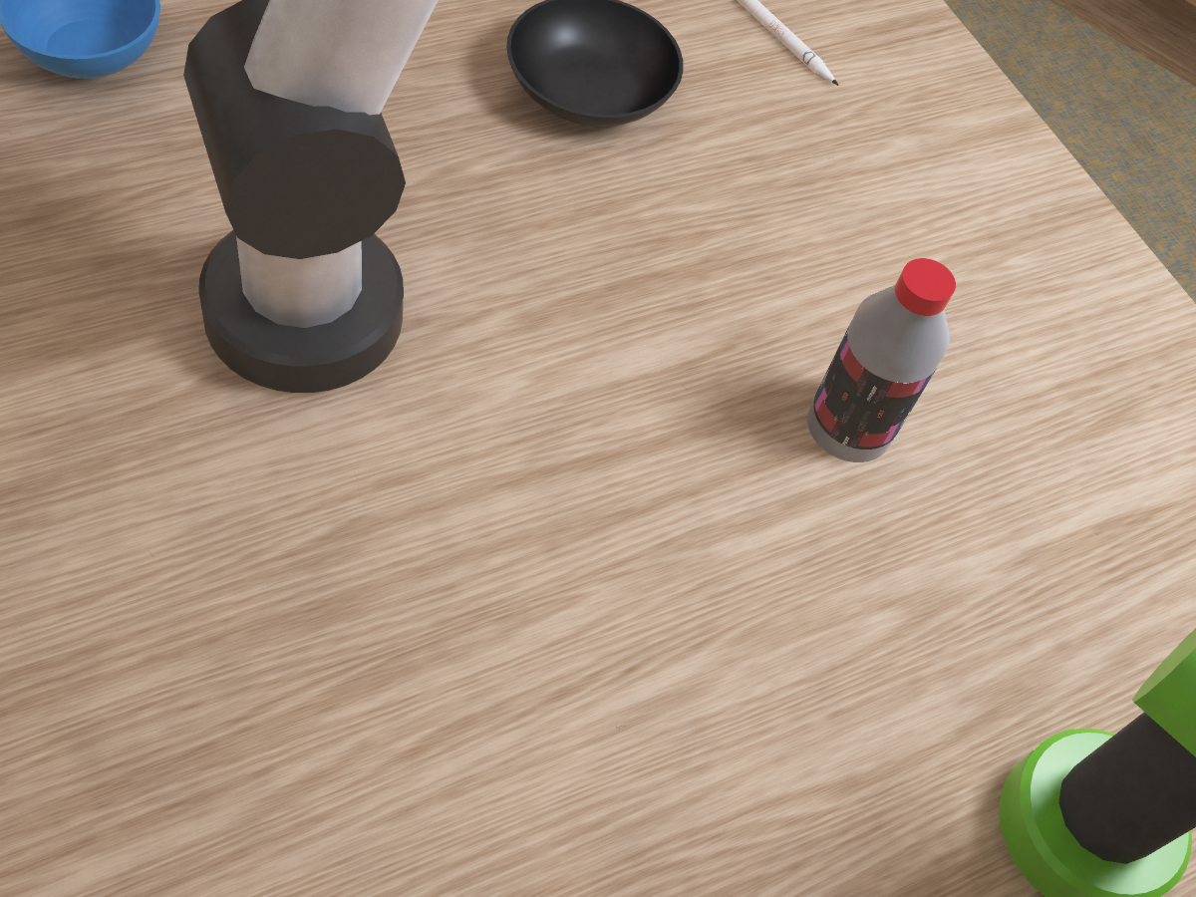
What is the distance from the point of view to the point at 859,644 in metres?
0.77

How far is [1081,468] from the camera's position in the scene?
0.86 meters

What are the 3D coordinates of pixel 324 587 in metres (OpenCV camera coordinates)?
(-0.150, 0.076, 0.737)

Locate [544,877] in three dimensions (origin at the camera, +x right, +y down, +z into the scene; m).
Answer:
(-0.027, 0.214, 0.669)

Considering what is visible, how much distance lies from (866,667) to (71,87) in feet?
2.12

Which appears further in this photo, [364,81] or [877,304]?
[877,304]

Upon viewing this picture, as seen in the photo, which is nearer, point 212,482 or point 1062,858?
point 1062,858

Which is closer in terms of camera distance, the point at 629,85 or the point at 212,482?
the point at 212,482

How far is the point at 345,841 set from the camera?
66.4 cm

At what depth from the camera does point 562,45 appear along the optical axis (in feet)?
3.25

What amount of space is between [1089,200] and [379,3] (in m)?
0.60

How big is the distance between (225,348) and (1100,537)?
54.2 cm

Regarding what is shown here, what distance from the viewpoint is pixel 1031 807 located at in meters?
0.69

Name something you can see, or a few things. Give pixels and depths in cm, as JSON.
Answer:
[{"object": "bowl", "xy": [81, 33], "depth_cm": 93.2}]

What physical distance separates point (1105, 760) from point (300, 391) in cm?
48.4

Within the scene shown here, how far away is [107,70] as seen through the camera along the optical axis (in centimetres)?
89.0

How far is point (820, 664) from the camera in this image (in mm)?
755

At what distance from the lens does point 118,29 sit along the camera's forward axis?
939 millimetres
